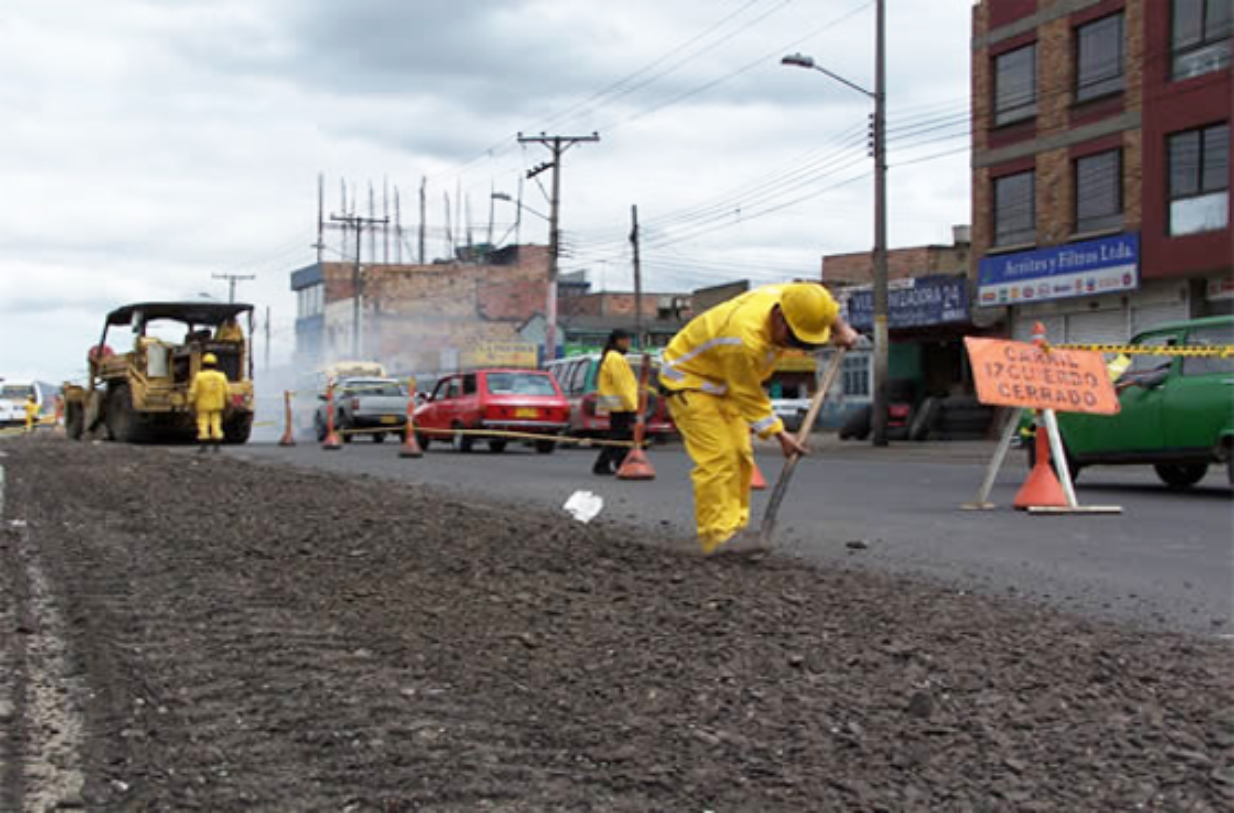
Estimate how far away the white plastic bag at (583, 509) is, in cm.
938.3
